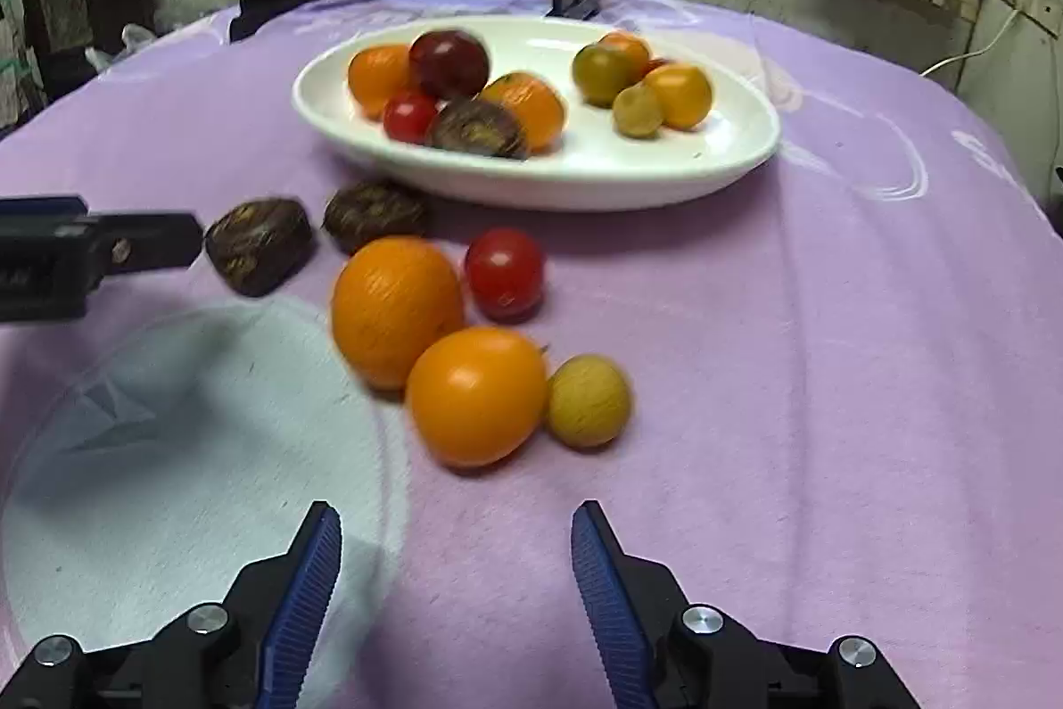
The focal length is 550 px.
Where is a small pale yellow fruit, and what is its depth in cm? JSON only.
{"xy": [589, 400], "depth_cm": 14.3}
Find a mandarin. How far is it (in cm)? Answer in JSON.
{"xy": [397, 309], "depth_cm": 14.8}
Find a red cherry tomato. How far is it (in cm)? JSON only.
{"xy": [505, 273], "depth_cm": 17.6}
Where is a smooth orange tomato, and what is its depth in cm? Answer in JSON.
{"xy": [476, 393], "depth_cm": 13.4}
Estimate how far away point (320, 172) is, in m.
0.258
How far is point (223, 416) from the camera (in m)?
0.170
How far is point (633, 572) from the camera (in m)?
0.090
